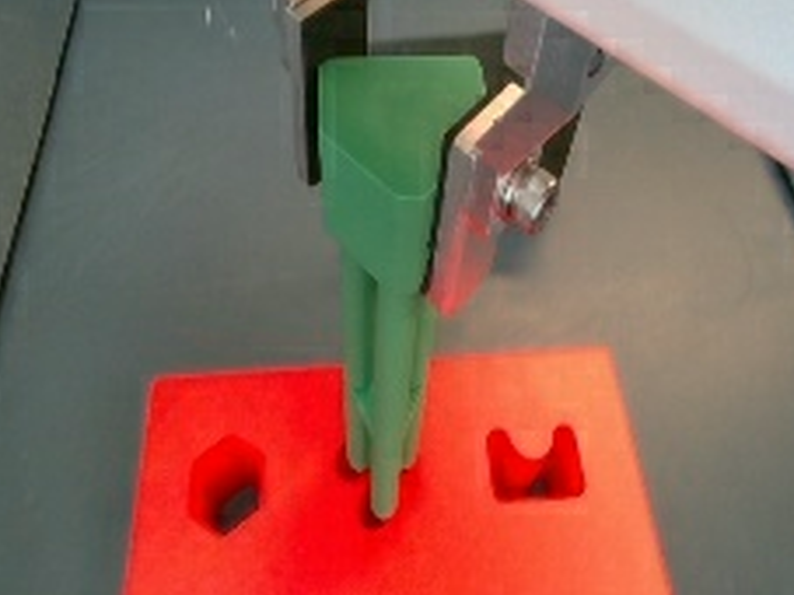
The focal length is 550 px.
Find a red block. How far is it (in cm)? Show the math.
Location: (519, 586)
Endpoints: (131, 558), (659, 558)
Size in pixels = 659 - 131 = 528 px
Real size: about 22.7 cm
Depth = focal length * real size / size in pixels = 550 * 22.7 / 528 = 23.6 cm
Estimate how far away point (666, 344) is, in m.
0.330
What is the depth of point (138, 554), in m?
0.236
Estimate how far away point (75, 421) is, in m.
0.318
